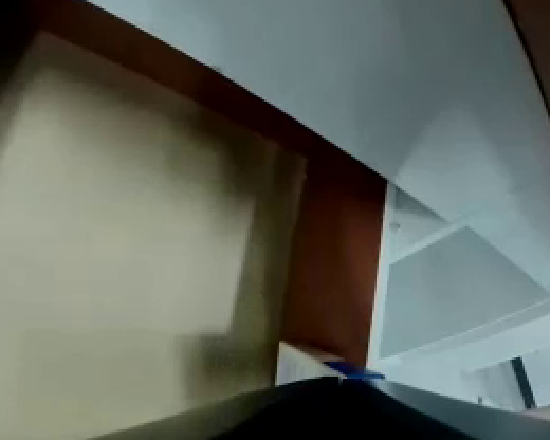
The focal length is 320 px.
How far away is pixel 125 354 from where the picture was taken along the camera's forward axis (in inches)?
7.65

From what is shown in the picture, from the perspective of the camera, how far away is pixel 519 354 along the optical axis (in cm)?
111.0

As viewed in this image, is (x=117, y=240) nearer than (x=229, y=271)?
Yes

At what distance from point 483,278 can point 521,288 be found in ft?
0.287

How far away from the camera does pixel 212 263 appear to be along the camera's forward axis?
243mm

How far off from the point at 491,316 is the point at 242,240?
59.2cm

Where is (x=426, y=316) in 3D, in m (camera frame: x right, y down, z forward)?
(0.351, 0.231, 0.677)

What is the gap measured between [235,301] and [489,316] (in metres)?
0.589

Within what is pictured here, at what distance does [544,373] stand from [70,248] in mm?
2811

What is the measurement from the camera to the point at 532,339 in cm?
106.8

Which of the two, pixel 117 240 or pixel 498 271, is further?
pixel 498 271

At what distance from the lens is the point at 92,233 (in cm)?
19.5

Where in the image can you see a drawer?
[100,259]

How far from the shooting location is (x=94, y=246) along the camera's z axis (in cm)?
19.5

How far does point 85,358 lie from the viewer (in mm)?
179

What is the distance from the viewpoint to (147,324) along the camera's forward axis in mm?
206

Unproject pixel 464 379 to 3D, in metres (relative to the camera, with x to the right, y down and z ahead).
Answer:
(0.928, 0.822, 1.324)
